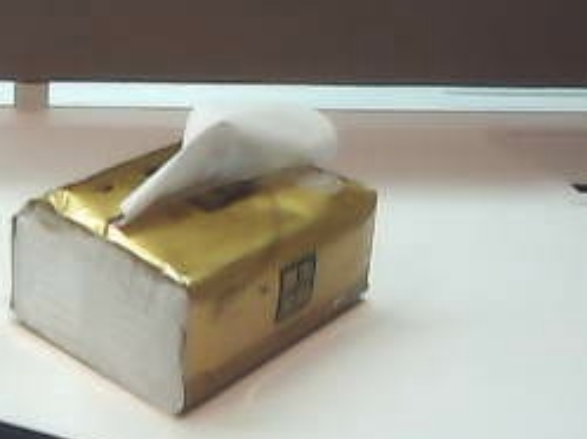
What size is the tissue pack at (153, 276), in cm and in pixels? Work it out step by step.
Real span: about 15.4 cm
Endpoints: (11, 257), (350, 304)
Span in pixels = sqrt((350 - 11)^2 + (304 - 257)^2) = 342 px
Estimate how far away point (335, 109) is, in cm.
74.8
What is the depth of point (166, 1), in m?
0.685
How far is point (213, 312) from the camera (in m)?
0.404
